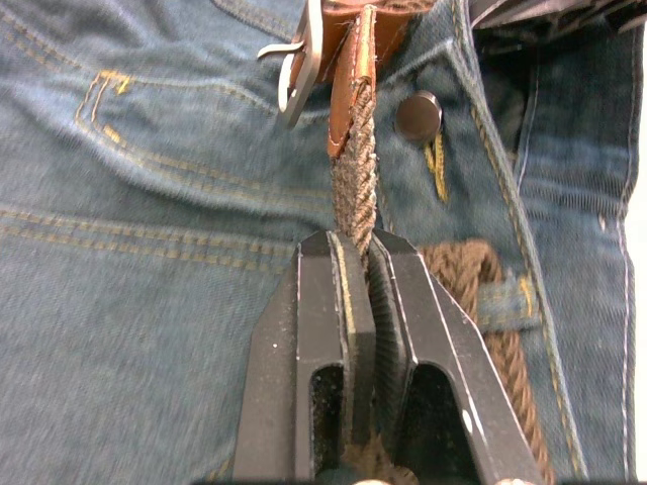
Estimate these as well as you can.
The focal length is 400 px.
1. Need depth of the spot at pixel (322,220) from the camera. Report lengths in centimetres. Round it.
The camera is 13 cm from the spot at pixel (322,220).
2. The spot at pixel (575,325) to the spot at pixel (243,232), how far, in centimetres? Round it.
My estimate is 11 cm.
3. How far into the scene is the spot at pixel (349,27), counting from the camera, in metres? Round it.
It's roughly 0.10 m from the lens.
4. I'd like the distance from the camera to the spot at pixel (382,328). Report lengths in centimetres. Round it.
I'd say 7 cm.
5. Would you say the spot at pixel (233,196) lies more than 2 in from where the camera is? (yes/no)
Yes.
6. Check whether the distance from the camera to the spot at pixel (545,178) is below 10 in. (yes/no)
Yes.
